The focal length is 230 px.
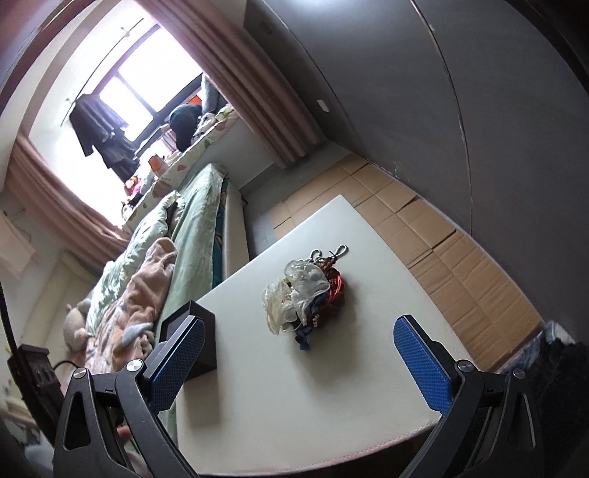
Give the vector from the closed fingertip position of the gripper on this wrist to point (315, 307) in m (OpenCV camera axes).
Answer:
(0.018, 0.023, 0.115)

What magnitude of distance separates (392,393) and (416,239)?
2.257 ft

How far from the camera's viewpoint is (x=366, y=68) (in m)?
0.511

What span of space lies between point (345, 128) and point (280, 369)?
125.0cm

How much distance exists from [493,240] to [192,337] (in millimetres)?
735

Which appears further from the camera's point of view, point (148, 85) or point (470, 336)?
point (148, 85)

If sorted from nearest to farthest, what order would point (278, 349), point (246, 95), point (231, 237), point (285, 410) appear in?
point (285, 410), point (278, 349), point (231, 237), point (246, 95)

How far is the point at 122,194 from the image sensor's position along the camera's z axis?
198.3 cm

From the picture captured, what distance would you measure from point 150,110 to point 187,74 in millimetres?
591

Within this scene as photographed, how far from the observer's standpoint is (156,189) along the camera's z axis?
1587 millimetres

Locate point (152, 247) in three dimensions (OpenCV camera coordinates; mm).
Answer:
(-555, -23, 742)

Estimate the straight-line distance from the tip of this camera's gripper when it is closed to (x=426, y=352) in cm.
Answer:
7.5

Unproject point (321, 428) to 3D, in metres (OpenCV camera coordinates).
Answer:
(0.024, 0.179, 0.181)

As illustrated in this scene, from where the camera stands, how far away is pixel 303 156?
1627 mm

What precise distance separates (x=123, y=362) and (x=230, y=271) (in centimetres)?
52.9

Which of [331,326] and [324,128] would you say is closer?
[331,326]

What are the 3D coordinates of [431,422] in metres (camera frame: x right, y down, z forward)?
(0.113, 0.144, 0.127)

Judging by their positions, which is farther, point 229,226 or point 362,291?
point 229,226

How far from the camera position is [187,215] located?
3.219ft

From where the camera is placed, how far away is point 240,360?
30.0 cm

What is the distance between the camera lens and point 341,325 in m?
0.247

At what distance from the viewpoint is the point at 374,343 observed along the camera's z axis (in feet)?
0.692

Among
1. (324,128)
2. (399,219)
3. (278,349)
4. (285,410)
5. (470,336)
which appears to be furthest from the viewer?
(324,128)

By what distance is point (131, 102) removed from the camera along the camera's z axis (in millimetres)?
1646

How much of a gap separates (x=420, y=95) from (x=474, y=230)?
1.459 ft

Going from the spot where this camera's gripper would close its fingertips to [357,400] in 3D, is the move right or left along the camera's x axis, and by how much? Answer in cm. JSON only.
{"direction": "right", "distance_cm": 5.7}

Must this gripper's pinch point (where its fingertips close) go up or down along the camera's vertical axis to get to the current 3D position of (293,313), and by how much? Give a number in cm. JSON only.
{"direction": "down", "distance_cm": 3.0}
